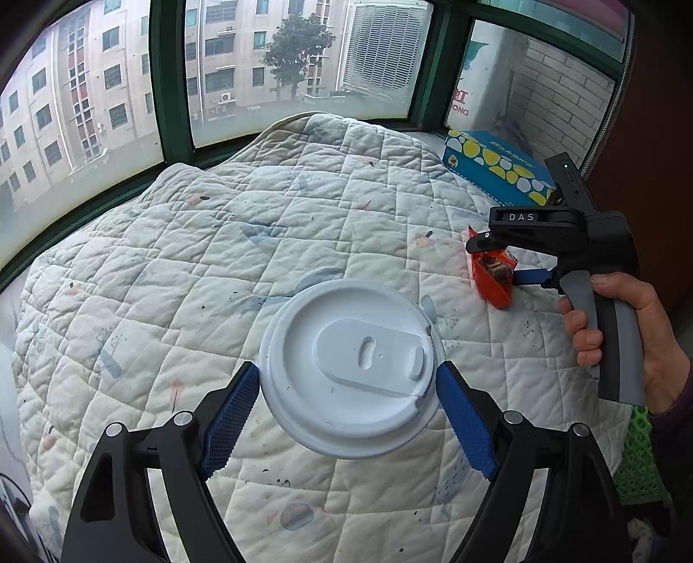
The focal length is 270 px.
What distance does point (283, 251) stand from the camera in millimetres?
266

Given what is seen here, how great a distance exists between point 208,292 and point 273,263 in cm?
6.9

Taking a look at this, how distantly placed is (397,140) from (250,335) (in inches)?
16.96

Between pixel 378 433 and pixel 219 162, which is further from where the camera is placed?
pixel 219 162

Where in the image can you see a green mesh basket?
[637,459]

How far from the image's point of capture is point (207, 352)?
0.190 meters

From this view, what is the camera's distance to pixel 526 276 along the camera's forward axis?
10.27 inches

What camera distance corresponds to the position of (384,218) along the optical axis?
0.318 metres

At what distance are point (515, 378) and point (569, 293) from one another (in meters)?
0.093

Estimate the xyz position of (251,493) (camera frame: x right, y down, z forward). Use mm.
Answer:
(-63, 132, 132)

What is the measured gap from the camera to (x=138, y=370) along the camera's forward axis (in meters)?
0.167

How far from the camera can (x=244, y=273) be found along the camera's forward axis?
243 mm

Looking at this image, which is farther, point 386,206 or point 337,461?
point 386,206

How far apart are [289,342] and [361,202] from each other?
0.264 m

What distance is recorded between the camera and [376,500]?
14.0 centimetres

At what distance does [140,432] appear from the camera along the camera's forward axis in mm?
62

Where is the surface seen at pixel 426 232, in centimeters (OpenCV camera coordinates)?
(9.9, -7.6, 31.1)

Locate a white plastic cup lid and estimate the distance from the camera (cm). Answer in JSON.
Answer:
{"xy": [351, 368], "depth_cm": 11.3}

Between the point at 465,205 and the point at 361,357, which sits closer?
the point at 361,357
